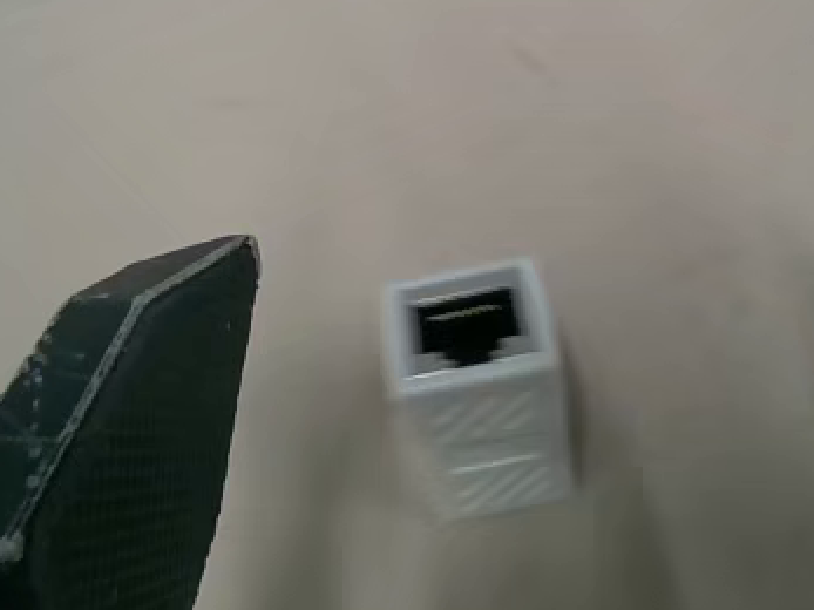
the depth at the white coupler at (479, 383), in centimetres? 10.9 centimetres.
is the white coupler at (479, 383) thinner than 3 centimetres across Yes.
